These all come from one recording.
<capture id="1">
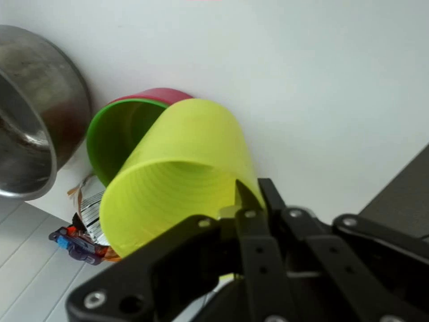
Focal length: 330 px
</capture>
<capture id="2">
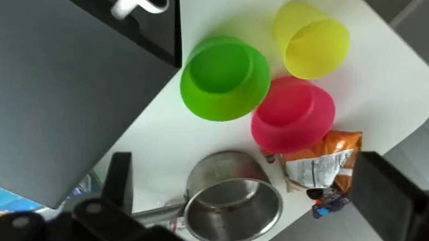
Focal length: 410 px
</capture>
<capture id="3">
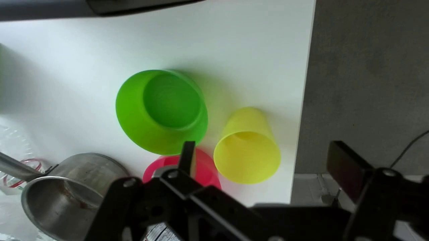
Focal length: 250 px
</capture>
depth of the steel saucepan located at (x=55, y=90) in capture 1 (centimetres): 26
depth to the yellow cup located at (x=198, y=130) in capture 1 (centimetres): 17
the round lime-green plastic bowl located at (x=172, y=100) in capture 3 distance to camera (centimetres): 35
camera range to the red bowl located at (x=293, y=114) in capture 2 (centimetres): 63
